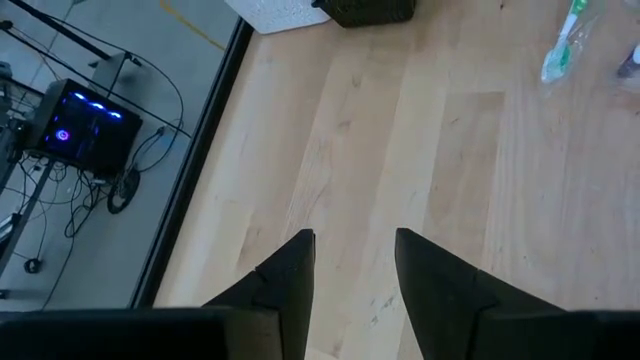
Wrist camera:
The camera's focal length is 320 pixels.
(1) So which is further, the surface at x=22, y=66 or the surface at x=20, y=187?
Solution: I'd go with the surface at x=22, y=66.
(2) Q: distance between the surface at x=182, y=141 and the surface at x=218, y=317 (m)?
Solution: I get 2.11 m.
(3) Is it the surface at x=384, y=289 or the surface at x=262, y=62 that's farther from the camera?
Solution: It would be the surface at x=262, y=62.
(4) How far back from the lens is the surface at x=218, y=317 (m)?
Solution: 0.04 m, roughly.
